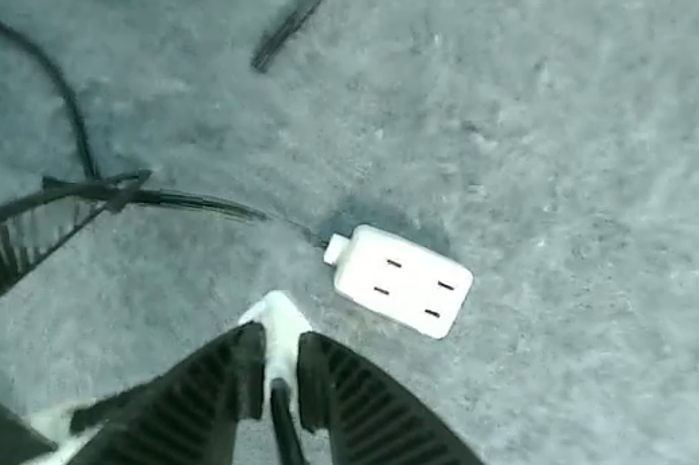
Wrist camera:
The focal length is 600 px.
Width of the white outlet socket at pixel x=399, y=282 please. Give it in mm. 30 millimetres
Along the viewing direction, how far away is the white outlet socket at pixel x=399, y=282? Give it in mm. 230 millimetres
